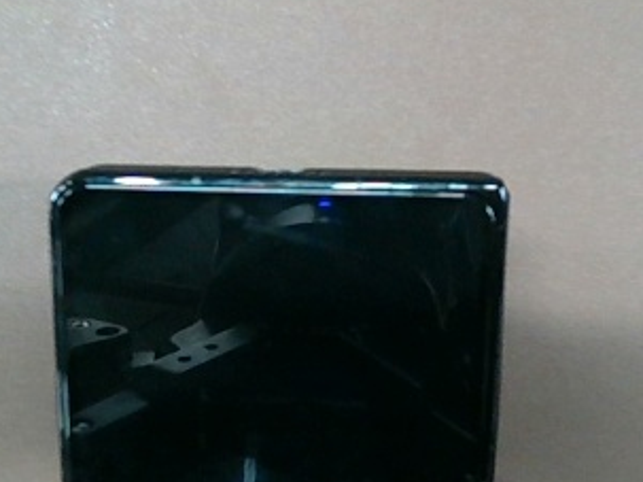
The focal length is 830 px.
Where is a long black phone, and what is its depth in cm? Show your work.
Position in the image: (279, 336)
Edges: (62, 442), (493, 442)
Size in the image = 493 - 62 = 431 px
Physical size ≈ 6.9 cm
Depth = focal length * physical size / size in the image = 830 * 6.9 / 431 = 13.3 cm
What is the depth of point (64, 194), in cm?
12.7
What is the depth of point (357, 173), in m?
0.13
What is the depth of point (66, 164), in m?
0.17
